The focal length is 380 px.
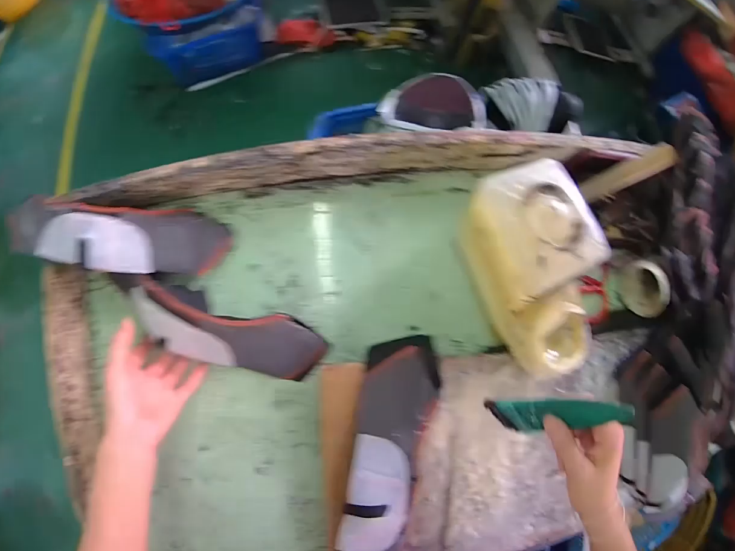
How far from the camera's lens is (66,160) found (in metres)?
1.14

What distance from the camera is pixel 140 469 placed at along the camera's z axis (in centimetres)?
24.7

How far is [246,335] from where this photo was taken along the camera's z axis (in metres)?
0.36

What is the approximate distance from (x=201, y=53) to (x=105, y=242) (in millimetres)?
1092

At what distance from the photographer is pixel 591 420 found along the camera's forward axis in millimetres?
267

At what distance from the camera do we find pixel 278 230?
0.43m

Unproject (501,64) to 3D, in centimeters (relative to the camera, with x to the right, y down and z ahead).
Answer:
(55.3, -80.8, 122.7)

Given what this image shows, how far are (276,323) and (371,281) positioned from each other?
0.402 feet

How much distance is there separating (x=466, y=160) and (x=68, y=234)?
1.531ft

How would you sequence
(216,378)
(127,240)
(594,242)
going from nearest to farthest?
(594,242)
(127,240)
(216,378)

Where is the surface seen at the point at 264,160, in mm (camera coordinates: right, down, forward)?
(-102, -119, 360)

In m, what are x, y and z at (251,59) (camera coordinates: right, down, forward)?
(-0.393, -0.813, 1.183)

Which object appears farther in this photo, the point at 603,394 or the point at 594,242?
the point at 603,394

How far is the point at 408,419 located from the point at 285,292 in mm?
196

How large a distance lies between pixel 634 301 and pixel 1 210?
1.94 m

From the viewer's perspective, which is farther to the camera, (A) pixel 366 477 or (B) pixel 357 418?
(B) pixel 357 418

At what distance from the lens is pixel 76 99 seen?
111.4 centimetres

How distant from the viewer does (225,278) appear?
408 millimetres

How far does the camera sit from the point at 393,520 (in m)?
0.32

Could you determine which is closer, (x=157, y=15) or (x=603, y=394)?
(x=603, y=394)

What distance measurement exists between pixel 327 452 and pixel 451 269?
0.25 metres

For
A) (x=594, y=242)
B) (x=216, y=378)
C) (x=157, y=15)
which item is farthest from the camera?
(x=157, y=15)

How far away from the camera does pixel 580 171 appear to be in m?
0.40
